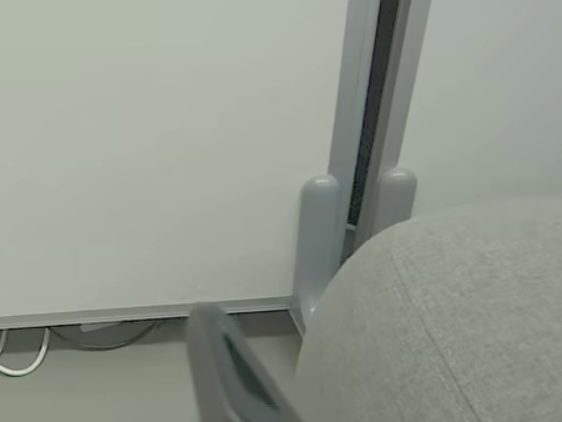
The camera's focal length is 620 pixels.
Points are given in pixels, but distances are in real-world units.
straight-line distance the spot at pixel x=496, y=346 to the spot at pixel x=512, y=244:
4 in
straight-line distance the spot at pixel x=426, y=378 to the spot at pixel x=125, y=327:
23 in
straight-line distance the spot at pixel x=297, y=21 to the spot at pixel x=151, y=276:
13 in
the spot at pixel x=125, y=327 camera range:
33 in
